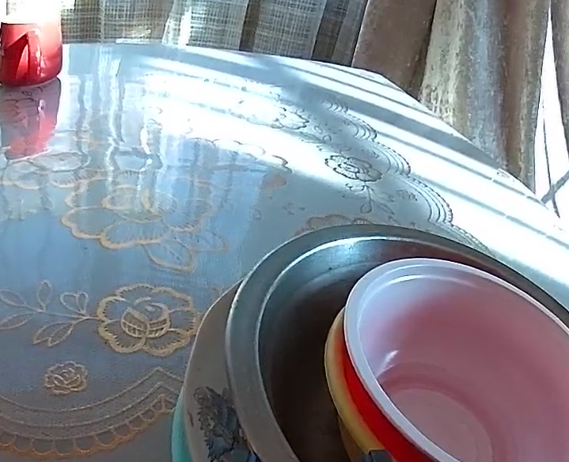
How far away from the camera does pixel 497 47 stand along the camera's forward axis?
928 millimetres

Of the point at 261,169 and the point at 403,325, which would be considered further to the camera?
the point at 261,169

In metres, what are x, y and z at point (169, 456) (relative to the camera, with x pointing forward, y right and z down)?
(0.186, -0.050, 0.093)

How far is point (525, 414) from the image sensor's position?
16.9cm

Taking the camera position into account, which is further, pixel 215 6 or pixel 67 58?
pixel 215 6

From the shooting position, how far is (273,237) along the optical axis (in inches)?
13.66

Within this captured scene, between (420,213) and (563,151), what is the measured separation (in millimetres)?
942

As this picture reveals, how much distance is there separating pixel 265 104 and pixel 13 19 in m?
0.351

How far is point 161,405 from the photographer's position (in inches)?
8.18

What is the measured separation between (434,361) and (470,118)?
2.958 ft

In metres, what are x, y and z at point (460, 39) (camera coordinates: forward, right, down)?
(0.930, 0.359, -0.423)

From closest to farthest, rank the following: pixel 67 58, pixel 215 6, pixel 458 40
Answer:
1. pixel 67 58
2. pixel 458 40
3. pixel 215 6

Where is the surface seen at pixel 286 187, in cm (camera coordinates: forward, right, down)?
(41.9, 0.1, -3.7)

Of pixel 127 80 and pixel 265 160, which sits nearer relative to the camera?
pixel 265 160

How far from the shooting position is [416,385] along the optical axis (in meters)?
0.195

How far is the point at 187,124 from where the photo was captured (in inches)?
19.74

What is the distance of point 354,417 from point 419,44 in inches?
42.29

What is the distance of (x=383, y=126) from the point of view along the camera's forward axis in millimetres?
640

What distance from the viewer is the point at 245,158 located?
17.79 inches

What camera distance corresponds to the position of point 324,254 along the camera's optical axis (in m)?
0.192

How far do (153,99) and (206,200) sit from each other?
0.806 ft

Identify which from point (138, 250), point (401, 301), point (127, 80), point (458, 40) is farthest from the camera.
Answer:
point (458, 40)

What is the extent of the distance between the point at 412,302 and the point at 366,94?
0.639m
